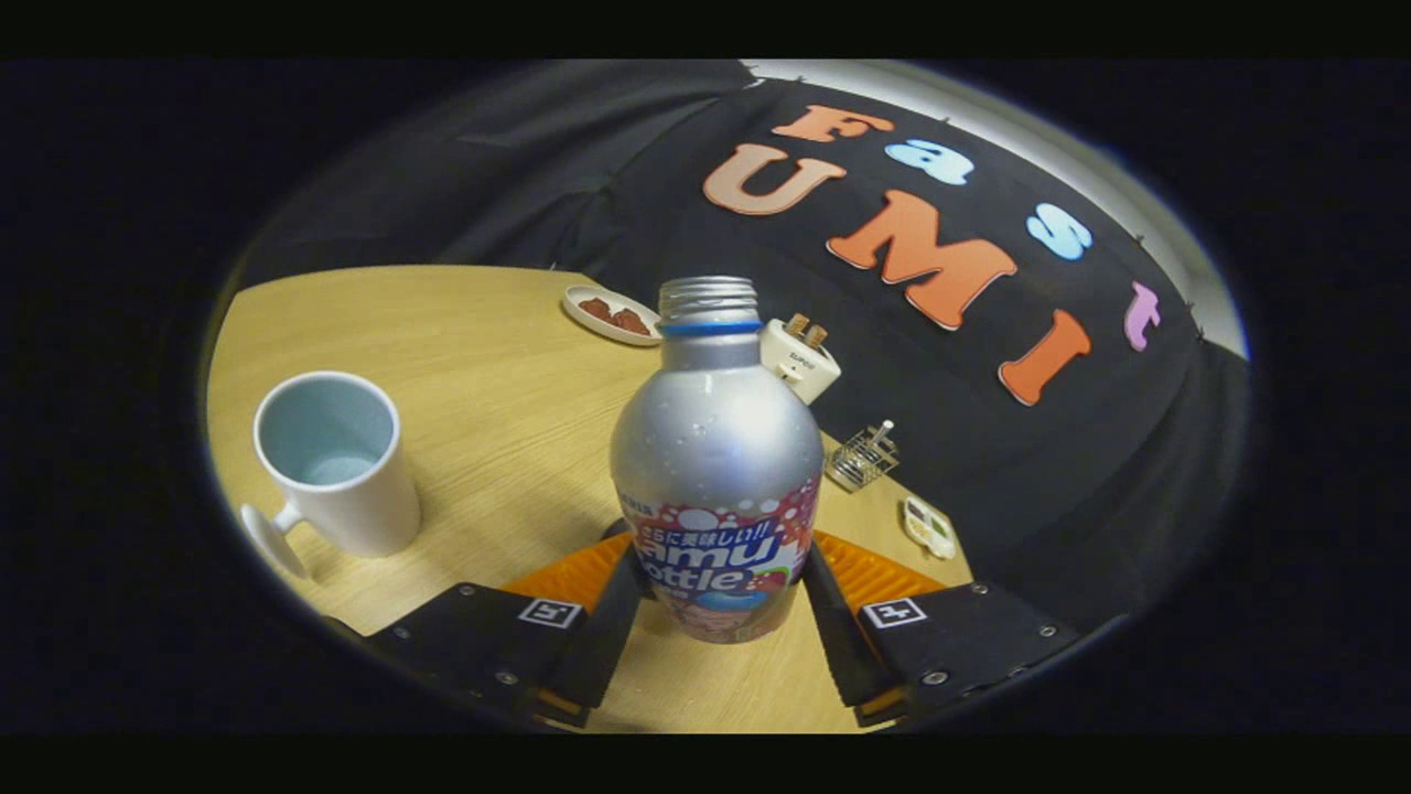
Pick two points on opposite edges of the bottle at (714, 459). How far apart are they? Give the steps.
Actual size ≈ 5.9 cm
Endpoints: (617, 492), (816, 425)
Apparent size = √((816 − 617)² + (492 − 425)²) = 210 px
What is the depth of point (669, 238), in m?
0.722
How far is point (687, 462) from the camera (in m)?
0.086
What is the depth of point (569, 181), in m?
0.594
